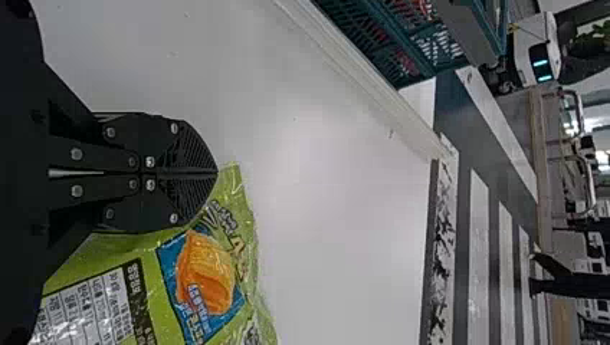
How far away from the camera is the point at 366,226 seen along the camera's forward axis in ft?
1.315

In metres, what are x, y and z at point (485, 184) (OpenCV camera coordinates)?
(1.878, 0.145, 3.325)

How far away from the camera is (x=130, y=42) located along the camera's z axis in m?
0.225

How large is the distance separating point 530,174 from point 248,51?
6.155 m

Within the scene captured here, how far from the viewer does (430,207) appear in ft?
7.537

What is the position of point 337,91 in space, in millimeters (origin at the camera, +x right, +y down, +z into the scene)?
(35, -101, 395)

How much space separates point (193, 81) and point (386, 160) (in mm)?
296

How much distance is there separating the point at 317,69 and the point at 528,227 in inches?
214.85

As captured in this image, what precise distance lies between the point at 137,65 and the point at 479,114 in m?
3.898

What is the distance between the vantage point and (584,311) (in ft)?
21.741

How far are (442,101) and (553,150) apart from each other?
4674 millimetres

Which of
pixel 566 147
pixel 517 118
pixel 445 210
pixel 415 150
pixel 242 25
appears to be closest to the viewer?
pixel 242 25

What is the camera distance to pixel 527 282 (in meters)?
4.169

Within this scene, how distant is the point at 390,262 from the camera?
430 millimetres

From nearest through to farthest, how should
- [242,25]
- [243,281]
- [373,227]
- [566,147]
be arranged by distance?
[243,281]
[242,25]
[373,227]
[566,147]

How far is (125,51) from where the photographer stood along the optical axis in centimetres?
22.2

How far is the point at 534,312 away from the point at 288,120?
5369 millimetres

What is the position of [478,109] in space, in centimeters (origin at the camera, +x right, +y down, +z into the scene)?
(189.1, -68.9, 349.1)

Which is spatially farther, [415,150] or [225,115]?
[415,150]

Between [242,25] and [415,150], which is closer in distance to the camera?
[242,25]

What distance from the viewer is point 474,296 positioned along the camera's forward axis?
8.880ft

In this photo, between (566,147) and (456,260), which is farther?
(566,147)

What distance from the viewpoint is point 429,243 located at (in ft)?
7.226
